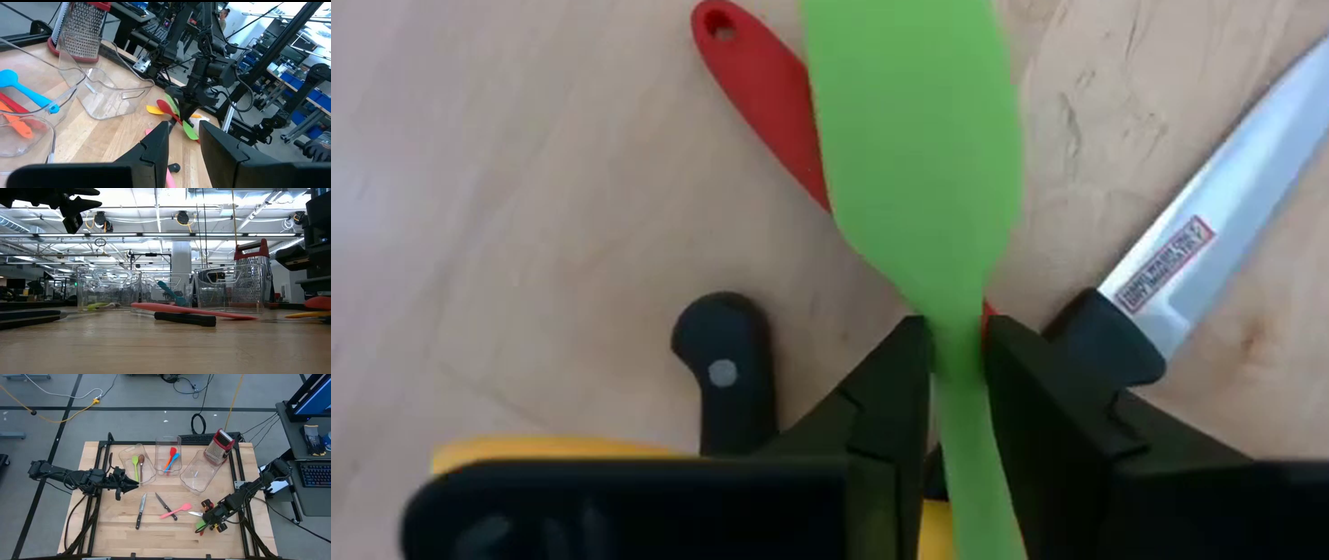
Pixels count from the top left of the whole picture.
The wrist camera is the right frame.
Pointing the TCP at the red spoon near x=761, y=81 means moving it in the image up.
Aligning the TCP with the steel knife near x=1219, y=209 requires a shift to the right.
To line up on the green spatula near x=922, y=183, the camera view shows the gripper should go up.
